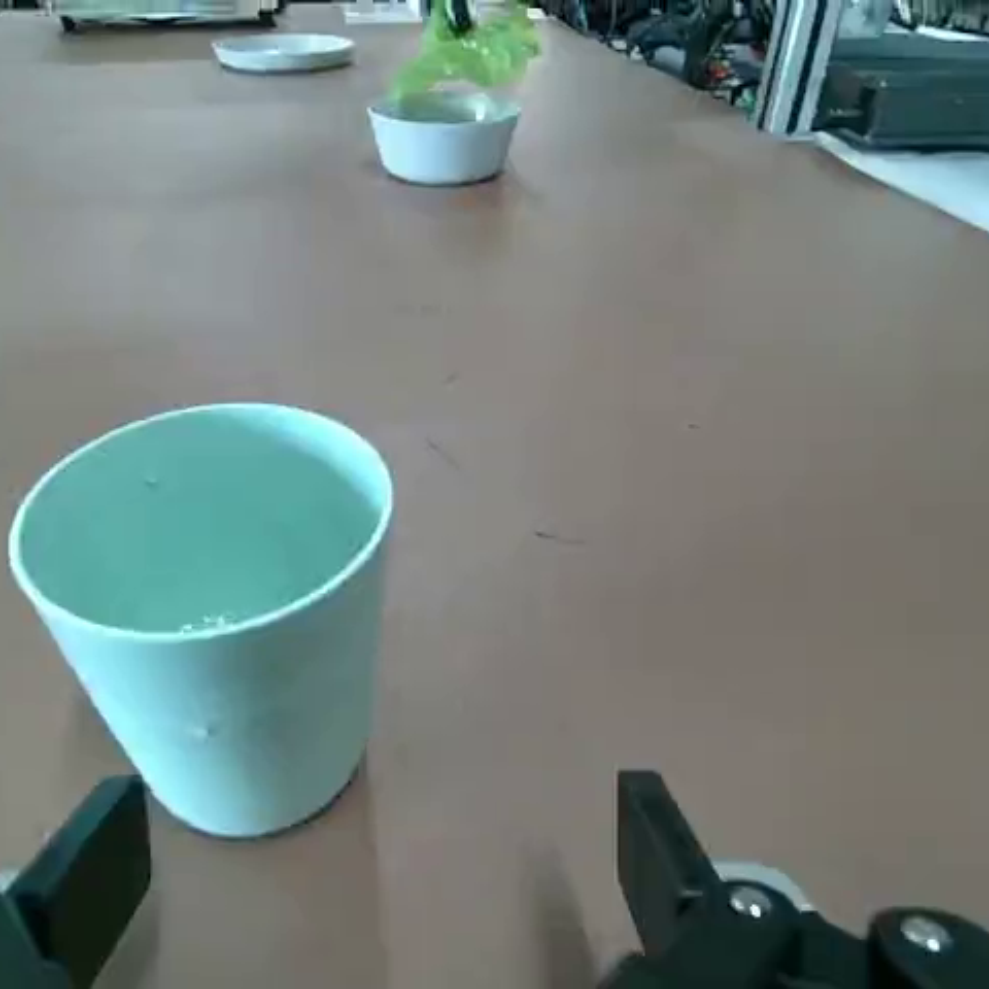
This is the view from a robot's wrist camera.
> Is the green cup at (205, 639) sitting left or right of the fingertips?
Left.
